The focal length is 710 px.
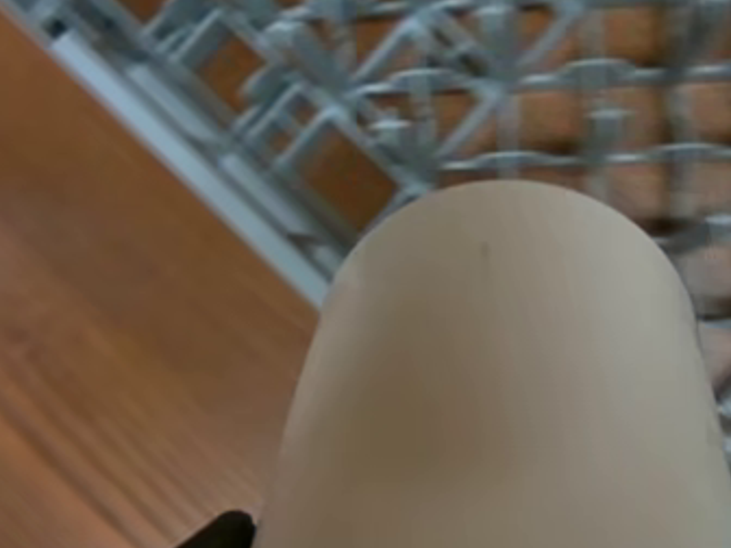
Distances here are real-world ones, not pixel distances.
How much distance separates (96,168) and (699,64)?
29.3 cm

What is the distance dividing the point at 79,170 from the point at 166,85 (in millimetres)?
94

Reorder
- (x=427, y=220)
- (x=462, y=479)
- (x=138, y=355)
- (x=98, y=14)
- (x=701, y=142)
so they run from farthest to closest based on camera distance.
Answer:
1. (x=138, y=355)
2. (x=98, y=14)
3. (x=701, y=142)
4. (x=427, y=220)
5. (x=462, y=479)

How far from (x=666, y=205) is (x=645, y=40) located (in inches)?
2.85

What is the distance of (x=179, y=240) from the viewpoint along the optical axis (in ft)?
1.215

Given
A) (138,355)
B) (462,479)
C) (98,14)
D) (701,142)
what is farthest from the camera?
(138,355)

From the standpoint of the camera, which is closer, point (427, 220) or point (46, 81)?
point (427, 220)

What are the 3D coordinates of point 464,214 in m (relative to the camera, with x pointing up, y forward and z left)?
(0.008, 0.100, -0.014)

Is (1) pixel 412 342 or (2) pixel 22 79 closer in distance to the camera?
(1) pixel 412 342

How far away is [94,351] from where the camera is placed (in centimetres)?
38.0

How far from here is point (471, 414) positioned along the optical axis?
0.256ft

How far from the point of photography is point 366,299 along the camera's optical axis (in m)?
0.099

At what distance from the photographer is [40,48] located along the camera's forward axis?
39.2cm

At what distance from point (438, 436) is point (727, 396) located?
0.844 feet

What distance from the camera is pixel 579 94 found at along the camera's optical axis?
11.86 inches

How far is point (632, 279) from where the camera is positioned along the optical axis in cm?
9.3

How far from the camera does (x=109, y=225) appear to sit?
380 mm

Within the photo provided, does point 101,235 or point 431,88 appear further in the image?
point 101,235

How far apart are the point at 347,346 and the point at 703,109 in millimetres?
260

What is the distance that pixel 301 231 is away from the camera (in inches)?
11.31

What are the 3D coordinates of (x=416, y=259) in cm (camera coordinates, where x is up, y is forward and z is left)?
(0.2, 9.8, -0.7)

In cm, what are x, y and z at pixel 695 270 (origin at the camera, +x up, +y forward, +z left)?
(0.2, 29.2, -14.5)
